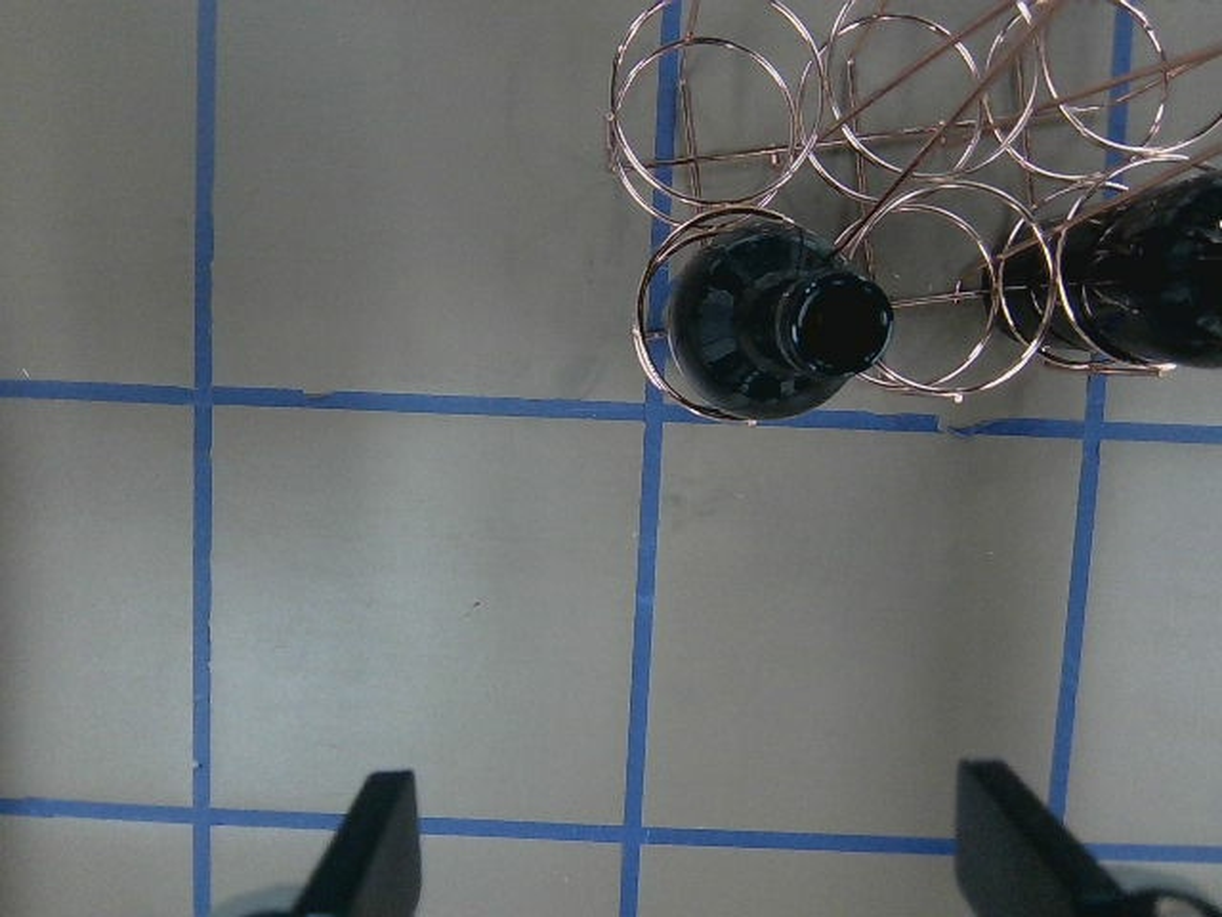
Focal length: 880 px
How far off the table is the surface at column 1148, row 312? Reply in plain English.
It's 6 in up.
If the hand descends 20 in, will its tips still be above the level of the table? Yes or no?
No.
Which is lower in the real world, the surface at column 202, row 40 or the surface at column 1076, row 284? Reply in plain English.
It's the surface at column 202, row 40.
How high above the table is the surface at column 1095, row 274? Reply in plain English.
Its height is 5 in.
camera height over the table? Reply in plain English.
The camera is at 19 in.
